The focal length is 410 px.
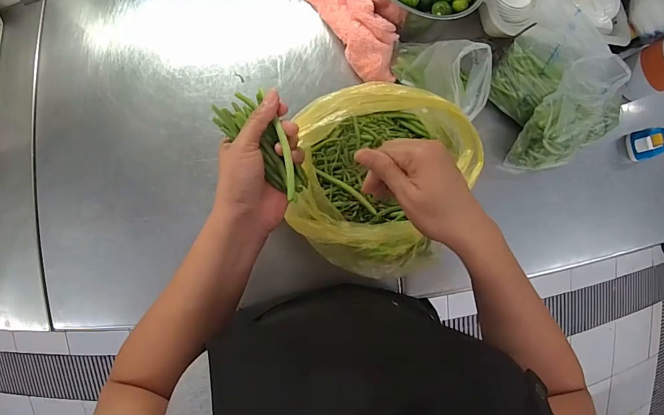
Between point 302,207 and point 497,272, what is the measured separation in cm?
23.3

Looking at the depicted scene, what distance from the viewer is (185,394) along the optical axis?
25.0 cm

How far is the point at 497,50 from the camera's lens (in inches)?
23.45

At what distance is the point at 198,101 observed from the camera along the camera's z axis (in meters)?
0.554

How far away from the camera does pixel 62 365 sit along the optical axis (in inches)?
54.59

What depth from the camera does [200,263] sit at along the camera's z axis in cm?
36.3

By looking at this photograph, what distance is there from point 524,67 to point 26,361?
2.032 metres

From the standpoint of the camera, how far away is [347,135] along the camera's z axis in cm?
52.5

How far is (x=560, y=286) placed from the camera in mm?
1562

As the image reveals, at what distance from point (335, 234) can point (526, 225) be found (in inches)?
13.79

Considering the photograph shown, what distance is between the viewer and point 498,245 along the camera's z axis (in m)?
0.355

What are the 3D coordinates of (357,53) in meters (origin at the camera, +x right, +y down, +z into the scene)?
(0.037, -0.215, 0.546)

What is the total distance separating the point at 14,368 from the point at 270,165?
1848mm

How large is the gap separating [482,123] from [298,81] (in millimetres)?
301

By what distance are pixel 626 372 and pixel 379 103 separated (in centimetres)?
204.1

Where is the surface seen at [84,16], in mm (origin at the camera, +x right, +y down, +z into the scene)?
(-411, -325, 543)

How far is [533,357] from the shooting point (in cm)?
32.3

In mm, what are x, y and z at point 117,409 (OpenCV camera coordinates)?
(-189, 181, 297)
